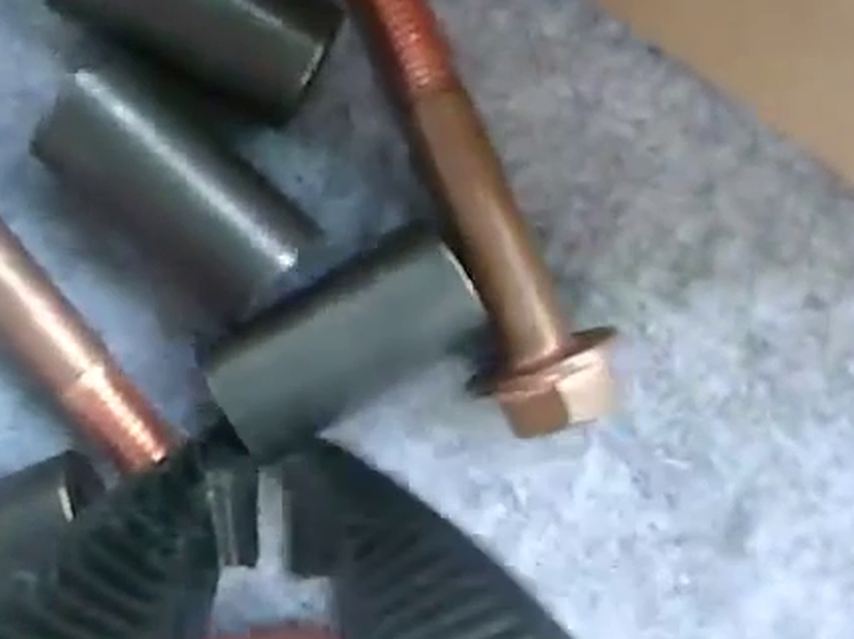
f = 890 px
Before the grasp: does the dark sleeve fit within a 3 cm grip aperture?
=> Yes.
I'm curious how long the dark sleeve is.
=> 3.4 cm.
What's the distance to the dark sleeve from the camera position?
=> 11.0 cm.
